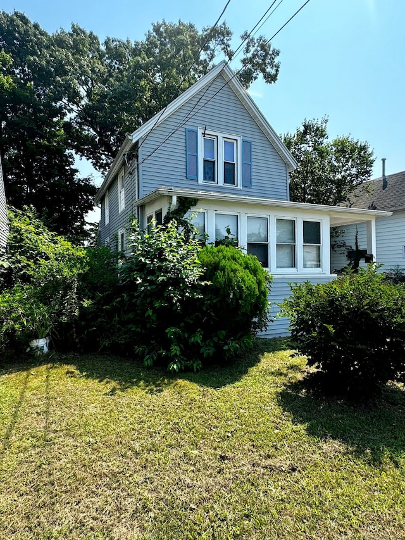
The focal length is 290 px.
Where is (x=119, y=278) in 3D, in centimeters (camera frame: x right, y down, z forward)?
(-168, 18, 596)

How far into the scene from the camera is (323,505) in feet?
6.85

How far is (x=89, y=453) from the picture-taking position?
104 inches

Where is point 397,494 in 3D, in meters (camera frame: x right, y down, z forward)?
(1.48, 1.70, 2.21)

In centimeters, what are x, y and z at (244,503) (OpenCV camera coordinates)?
(30, 168, 211)

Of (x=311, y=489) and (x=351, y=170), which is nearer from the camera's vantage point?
(x=311, y=489)

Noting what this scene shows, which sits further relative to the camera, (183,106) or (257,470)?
(183,106)

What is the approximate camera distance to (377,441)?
292 centimetres

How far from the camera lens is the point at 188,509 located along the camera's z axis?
2062 mm

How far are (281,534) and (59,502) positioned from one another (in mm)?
1553

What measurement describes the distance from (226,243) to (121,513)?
540cm

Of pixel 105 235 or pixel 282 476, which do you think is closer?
pixel 282 476

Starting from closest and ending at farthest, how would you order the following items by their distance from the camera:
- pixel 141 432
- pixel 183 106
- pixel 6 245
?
1. pixel 141 432
2. pixel 6 245
3. pixel 183 106

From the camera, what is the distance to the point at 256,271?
560 centimetres

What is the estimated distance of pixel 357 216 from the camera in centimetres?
909

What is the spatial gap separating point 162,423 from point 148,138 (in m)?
8.41

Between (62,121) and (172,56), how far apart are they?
8506 millimetres

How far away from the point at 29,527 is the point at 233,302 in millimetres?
3775

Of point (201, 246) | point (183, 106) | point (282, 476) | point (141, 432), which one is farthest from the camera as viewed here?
point (183, 106)

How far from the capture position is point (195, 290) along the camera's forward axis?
531 centimetres

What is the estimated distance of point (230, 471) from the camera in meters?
2.43

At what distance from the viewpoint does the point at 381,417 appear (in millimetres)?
3420

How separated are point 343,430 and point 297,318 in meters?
1.47
